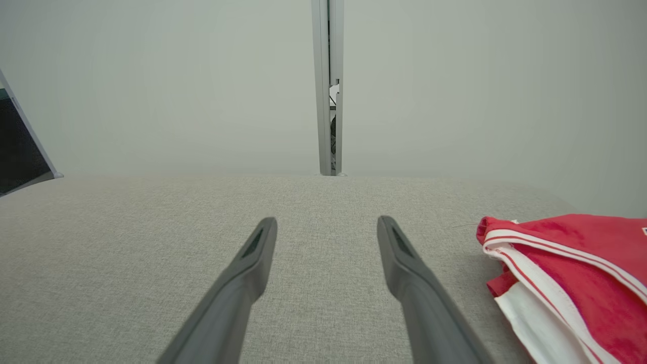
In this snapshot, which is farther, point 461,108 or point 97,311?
point 461,108

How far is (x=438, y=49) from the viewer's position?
0.544 metres

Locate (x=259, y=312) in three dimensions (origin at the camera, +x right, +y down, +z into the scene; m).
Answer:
(-0.053, 0.109, 0.209)

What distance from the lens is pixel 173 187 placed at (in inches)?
16.96

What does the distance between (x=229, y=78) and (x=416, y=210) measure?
559mm

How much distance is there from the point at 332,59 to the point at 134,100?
0.564 meters

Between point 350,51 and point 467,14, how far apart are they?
251 mm

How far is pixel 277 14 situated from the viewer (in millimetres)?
550

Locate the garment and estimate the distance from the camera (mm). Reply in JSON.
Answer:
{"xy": [576, 273], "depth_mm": 167}

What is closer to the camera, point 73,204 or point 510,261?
point 510,261

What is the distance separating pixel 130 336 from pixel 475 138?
0.740 meters

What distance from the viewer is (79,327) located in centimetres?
19.9

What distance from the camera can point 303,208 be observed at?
347 mm

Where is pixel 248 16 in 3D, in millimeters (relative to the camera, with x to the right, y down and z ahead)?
(-169, -376, 559)

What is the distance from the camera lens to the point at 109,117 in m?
0.719

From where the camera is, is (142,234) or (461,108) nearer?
(142,234)

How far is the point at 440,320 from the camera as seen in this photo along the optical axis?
0.063 meters

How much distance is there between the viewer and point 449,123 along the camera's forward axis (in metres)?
0.625
